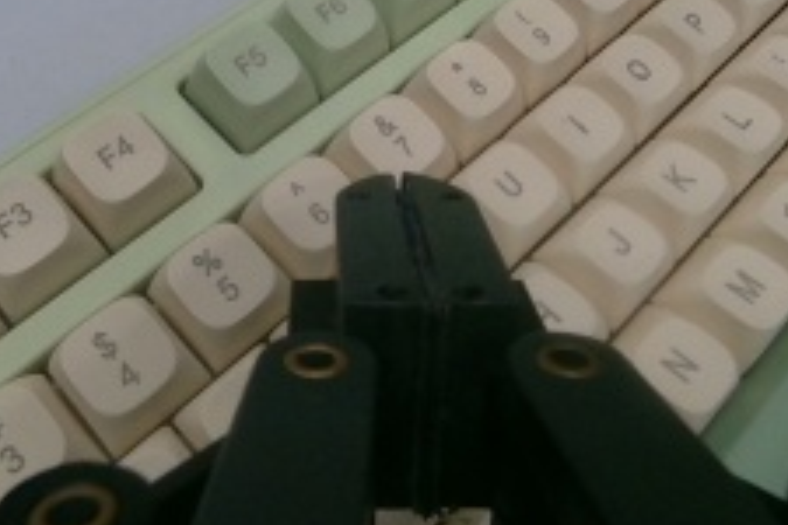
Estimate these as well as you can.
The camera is 14.1 centimetres above the table.
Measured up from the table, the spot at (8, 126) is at 0.0 centimetres.
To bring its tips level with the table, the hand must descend 3.9 centimetres.
